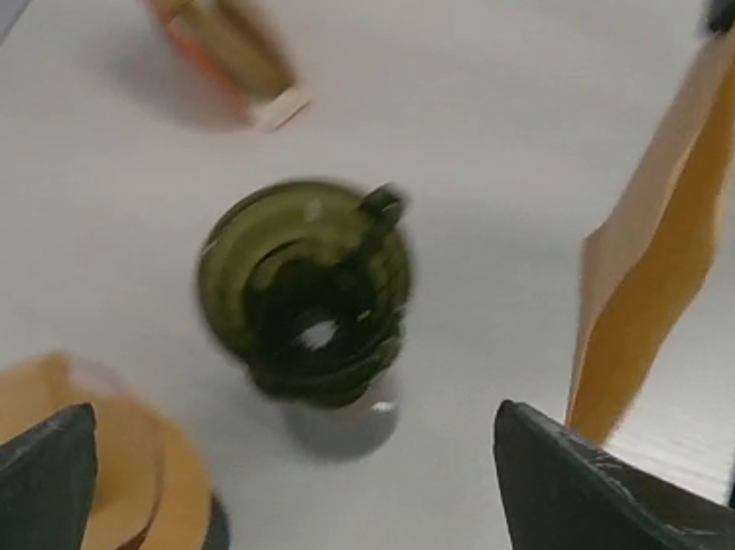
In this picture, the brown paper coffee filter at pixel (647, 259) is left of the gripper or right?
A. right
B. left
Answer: A
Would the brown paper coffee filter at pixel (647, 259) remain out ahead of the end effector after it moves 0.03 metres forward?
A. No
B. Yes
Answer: B
